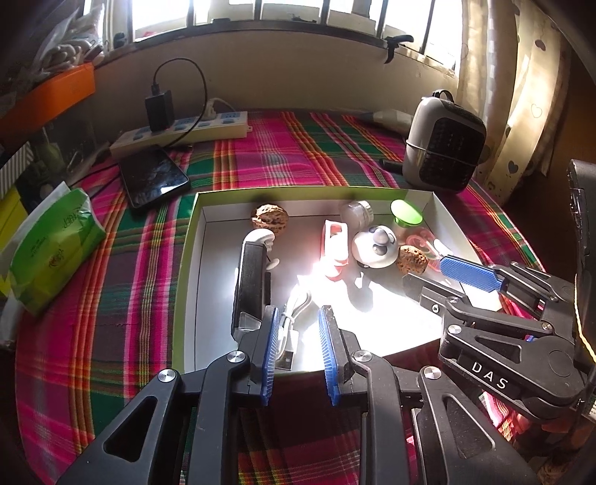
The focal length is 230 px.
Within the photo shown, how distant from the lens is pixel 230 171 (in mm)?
262

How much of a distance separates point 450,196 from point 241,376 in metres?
0.357

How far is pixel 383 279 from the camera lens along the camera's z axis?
0.596ft

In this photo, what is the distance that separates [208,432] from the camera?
4.3 cm

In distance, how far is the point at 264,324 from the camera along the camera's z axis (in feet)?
0.331

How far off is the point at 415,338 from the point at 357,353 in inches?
4.05

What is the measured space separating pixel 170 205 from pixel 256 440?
0.229 meters

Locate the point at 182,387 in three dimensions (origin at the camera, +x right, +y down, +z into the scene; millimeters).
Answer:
(-40, 47, 63)

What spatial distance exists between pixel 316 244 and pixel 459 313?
129mm

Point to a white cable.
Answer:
(294, 317)

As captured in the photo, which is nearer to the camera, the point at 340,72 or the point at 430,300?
the point at 430,300

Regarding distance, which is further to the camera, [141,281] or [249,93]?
[249,93]

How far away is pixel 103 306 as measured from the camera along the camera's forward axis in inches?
5.48

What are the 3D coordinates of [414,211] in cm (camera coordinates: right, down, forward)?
(11.0, -3.9, 19.4)

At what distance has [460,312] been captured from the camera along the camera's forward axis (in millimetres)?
95

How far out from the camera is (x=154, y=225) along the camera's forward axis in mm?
197

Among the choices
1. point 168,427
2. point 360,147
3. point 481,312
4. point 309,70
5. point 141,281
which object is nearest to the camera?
point 168,427

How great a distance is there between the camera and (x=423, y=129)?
219 millimetres
